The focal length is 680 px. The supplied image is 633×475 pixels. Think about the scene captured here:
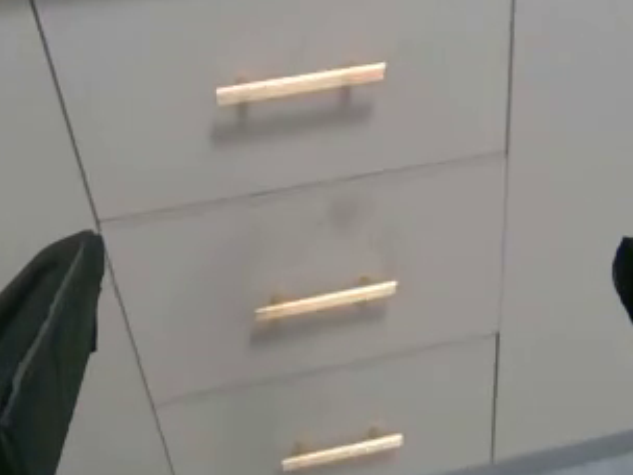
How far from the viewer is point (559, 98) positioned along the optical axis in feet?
2.371

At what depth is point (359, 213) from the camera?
725 millimetres

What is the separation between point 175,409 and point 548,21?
58.8cm

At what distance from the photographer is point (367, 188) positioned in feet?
2.343

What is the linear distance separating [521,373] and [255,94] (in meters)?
0.539

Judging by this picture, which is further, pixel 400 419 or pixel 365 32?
pixel 400 419

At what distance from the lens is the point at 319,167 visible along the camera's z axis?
68.9 cm

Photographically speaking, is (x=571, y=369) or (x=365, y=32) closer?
(x=365, y=32)

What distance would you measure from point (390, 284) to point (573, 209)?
0.233 metres

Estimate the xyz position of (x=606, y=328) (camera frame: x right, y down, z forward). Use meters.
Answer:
(0.391, 0.122, 0.912)

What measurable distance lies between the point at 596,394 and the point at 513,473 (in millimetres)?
167

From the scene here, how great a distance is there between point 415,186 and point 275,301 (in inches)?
7.74

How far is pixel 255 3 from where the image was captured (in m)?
0.601

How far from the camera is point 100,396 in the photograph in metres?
0.767

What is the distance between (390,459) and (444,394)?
13.1cm

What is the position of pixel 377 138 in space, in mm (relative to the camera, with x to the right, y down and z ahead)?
(62, -98, 689)

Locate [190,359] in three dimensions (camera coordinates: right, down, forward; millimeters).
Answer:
(-143, 139, 769)

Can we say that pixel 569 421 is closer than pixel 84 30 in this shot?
No

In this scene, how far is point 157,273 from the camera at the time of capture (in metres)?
0.706

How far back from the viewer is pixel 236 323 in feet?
2.488

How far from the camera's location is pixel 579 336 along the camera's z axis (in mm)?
908
